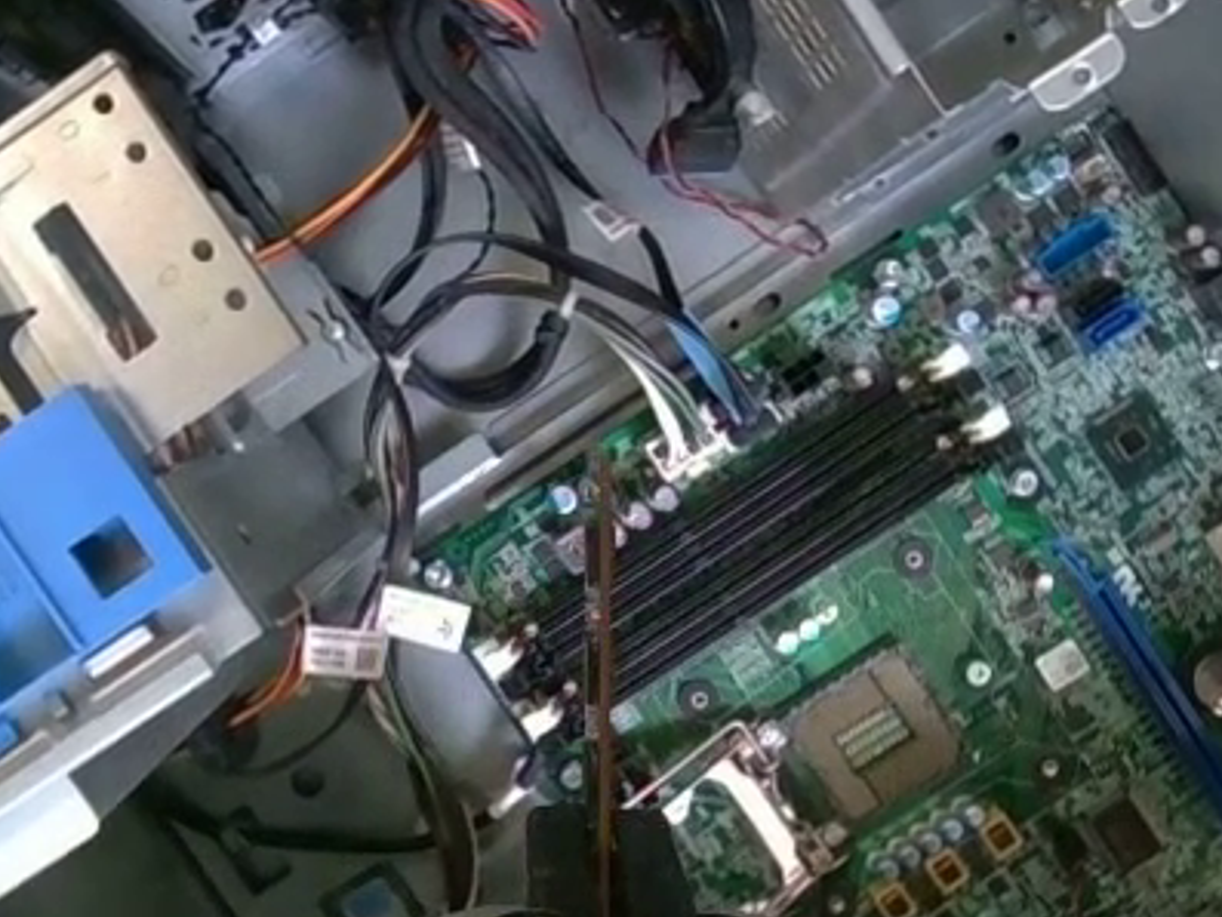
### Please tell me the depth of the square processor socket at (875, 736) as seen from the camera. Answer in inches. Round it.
14 inches

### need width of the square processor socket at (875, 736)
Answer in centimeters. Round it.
4 centimeters

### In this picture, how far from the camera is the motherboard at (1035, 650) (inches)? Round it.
14 inches

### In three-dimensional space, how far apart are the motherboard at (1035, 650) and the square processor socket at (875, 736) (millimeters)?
53 millimeters

